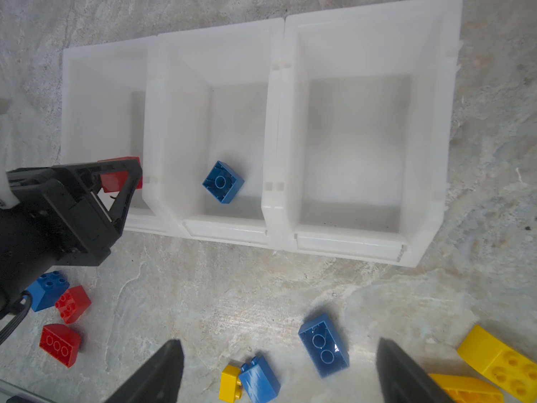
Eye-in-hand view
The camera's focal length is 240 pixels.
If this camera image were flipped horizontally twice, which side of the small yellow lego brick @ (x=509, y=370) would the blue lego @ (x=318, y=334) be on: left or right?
left
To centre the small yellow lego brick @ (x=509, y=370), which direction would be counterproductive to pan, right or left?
left
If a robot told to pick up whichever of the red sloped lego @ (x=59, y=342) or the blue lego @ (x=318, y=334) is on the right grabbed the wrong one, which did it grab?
the red sloped lego
